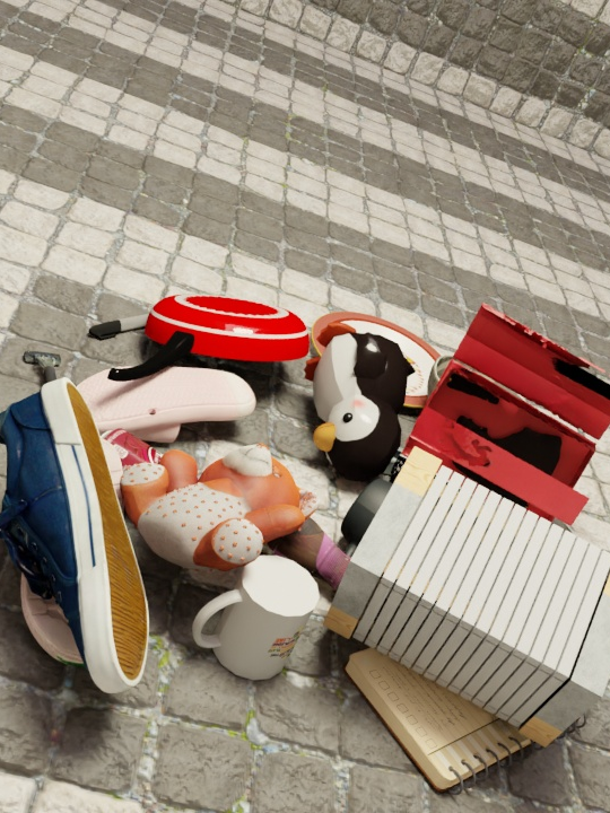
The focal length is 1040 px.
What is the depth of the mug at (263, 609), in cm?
95.6
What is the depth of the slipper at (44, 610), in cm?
95.6
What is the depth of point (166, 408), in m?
1.169
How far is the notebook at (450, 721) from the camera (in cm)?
104.5
